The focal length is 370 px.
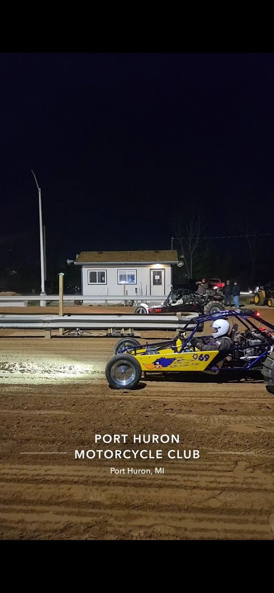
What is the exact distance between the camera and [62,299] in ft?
40.4

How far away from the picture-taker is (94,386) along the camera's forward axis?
661cm

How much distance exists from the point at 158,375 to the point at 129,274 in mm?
20267

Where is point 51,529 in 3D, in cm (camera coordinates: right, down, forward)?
(-68, 186, 297)

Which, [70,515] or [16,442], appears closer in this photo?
[70,515]

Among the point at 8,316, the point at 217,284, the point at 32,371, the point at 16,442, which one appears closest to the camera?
the point at 16,442

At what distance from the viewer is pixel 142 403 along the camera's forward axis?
5.70 metres

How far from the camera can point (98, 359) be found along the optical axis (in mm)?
8516

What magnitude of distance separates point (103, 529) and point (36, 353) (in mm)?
6581

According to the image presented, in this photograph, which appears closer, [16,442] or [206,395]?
[16,442]

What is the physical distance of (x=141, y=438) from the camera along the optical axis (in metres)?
4.49

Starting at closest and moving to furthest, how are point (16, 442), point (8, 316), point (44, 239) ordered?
point (16, 442), point (8, 316), point (44, 239)

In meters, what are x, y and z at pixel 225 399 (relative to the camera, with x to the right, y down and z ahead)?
(1.38, 1.62, 5.86)

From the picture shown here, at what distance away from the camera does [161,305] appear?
15.7 metres

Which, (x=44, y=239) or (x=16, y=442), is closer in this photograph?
(x=16, y=442)

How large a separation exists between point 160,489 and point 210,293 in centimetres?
1802

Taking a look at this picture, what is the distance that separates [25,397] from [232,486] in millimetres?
3688

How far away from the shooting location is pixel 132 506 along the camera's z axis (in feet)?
10.7

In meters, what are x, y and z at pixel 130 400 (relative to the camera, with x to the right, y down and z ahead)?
(-0.10, 1.63, 5.86)

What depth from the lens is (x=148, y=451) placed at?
13.9 feet

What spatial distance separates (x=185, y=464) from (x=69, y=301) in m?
21.6

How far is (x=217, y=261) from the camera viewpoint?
45469 millimetres

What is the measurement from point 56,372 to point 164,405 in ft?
9.20
